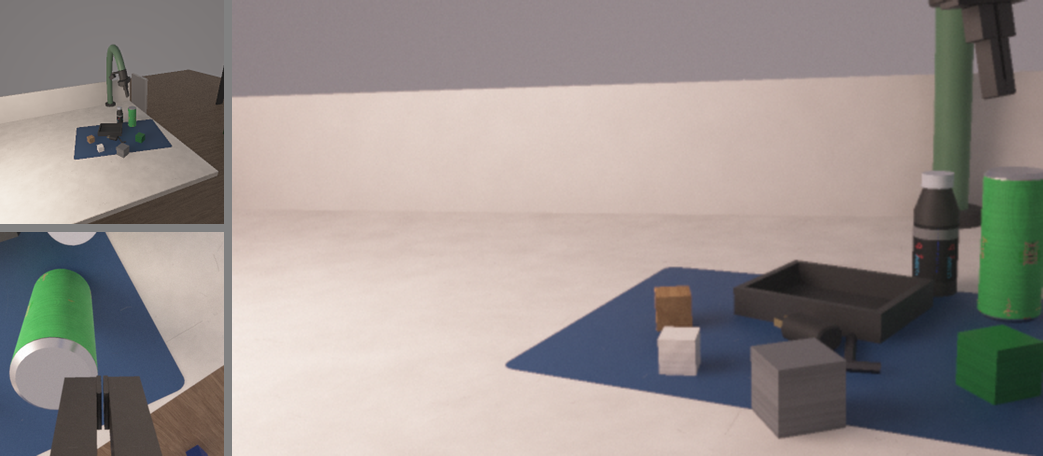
what depth is the can at (54,338) at
=> 202 mm.
Tell me if point (81,338) is nearer to the camera than 100 mm. Write 1 for yes and 0 for no.
=> 0
How far apart are point (166,390) and point (81,338) in real space, point to point?
=> 202 mm.
Give the 3D distance separating point (144,340) and the can at (54,338).
=> 169 mm.
Point (84,341) is how far from point (168,350)?
=> 170 mm.
Distance from camera to point (58,346): does it exceed 500 mm? Write 1 for yes and 0 for no.
=> 0
Work out how far point (168,350) is from the camera's viewpoint.
=> 367 mm.
